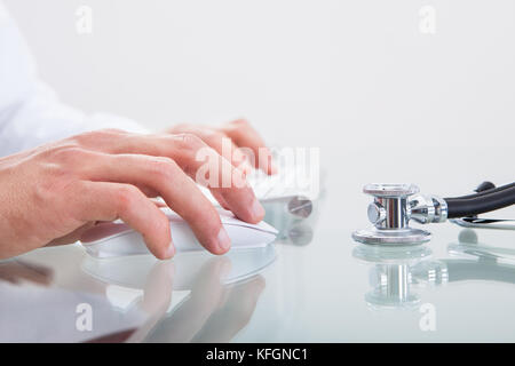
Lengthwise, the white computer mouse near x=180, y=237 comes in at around 10.9 cm.
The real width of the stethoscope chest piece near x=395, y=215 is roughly 5.0 cm.
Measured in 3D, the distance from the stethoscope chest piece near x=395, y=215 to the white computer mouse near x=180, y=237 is 12.5 cm.
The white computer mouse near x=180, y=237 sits 54.7 cm from the camera.
